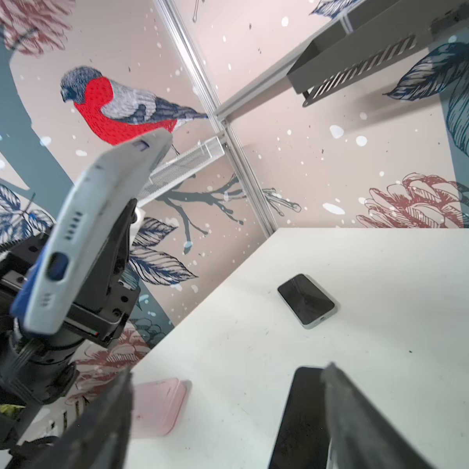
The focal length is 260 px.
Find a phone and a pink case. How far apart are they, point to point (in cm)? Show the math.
Phone: pixel (310, 303), depth ~ 53.0 cm
Pink case: pixel (159, 396), depth ~ 49.4 cm
Gap in the image plane ~ 33.2 cm
Depth gap = 53.0 - 49.4 = 3.6 cm
Distance = sqrt(gap in the image plane**2 + depth gap**2) = sqrt(33.2**2 + 3.6**2) = 33.4 cm
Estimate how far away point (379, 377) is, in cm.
36.1
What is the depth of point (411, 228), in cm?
58.3
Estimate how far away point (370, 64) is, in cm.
36.1
